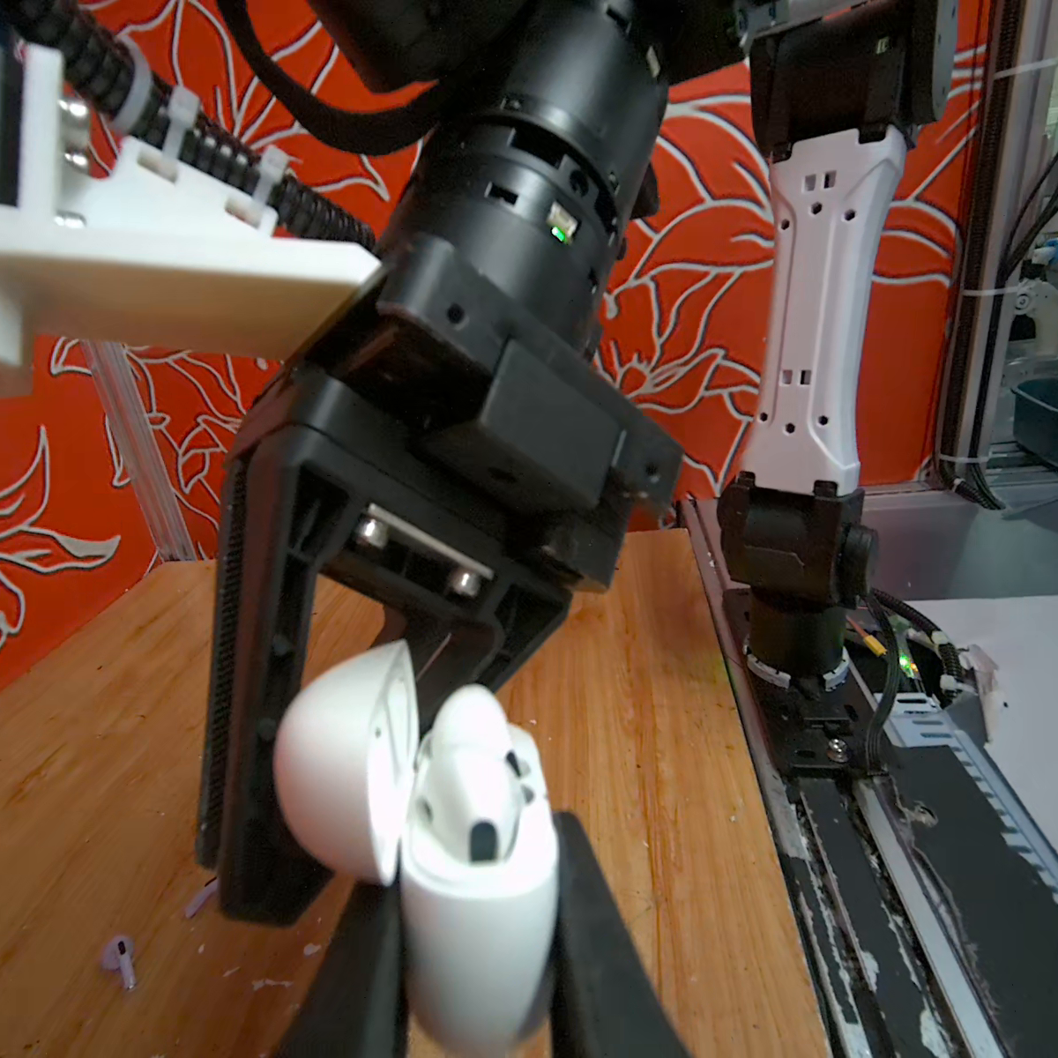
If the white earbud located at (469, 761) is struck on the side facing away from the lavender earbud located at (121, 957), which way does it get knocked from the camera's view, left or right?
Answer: left
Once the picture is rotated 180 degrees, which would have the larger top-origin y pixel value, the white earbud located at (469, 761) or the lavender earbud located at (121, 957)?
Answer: the white earbud
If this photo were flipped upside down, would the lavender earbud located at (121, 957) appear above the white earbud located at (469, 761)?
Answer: yes
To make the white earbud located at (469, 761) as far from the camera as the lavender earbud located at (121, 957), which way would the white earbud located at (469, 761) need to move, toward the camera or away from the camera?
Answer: away from the camera
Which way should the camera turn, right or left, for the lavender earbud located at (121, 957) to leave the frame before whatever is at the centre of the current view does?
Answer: right
